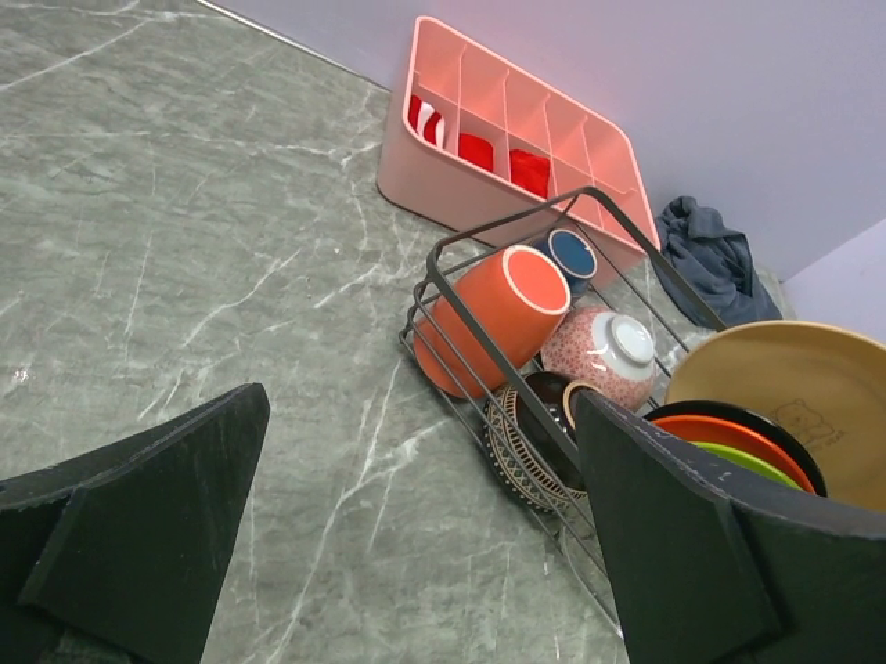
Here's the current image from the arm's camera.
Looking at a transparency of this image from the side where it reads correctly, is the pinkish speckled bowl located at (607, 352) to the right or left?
right
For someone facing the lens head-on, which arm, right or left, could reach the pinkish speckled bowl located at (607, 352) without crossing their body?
left
